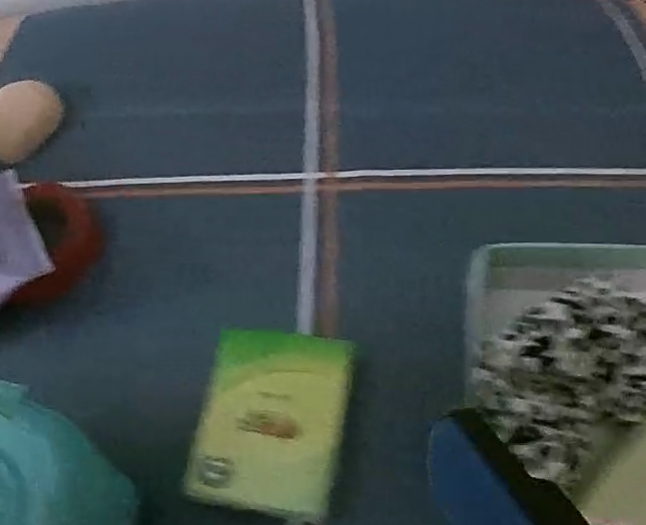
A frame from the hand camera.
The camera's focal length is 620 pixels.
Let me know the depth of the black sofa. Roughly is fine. This photo doesn't show any black sofa.
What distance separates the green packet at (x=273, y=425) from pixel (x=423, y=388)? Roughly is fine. 0.06 m.
